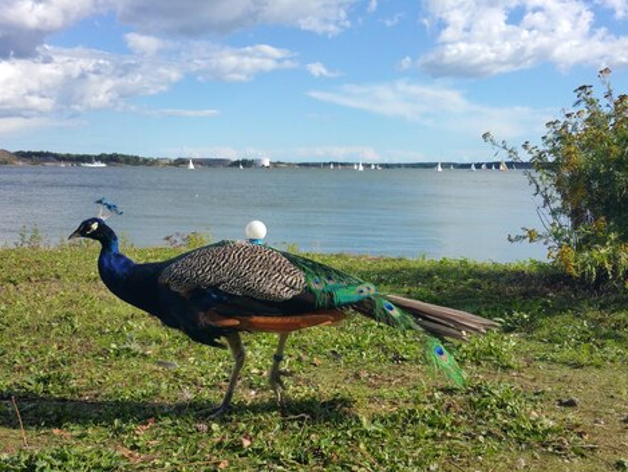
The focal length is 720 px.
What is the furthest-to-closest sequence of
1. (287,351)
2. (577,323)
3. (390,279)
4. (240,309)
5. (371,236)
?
(371,236) → (390,279) → (577,323) → (287,351) → (240,309)

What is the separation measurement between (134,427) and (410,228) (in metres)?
22.0

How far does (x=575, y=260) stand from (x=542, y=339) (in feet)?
4.65

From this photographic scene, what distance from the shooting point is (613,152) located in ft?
28.5

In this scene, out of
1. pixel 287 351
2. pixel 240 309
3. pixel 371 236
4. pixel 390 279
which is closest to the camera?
pixel 240 309

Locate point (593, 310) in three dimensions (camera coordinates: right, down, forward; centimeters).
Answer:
(334, 89, 841)

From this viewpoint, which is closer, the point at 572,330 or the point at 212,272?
the point at 212,272

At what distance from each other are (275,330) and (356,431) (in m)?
0.87

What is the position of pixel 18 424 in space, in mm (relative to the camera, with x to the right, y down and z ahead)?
(-2031, 1294, 5040)

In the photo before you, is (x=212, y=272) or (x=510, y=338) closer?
(x=212, y=272)

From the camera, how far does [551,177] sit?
32.2 ft

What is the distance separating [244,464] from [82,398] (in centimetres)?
176

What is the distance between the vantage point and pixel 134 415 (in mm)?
5151

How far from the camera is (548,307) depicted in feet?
28.3

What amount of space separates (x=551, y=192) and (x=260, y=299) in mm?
6443

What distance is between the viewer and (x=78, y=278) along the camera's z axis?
1023 cm

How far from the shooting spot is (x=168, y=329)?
7.54 m

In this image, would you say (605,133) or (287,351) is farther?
(605,133)

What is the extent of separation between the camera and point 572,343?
24.3 feet

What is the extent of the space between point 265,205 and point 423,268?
2708 centimetres

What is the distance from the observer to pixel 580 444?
464 cm

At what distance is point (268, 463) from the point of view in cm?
438

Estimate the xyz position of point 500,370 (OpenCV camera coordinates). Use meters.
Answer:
(1.67, 1.21, 6.35)
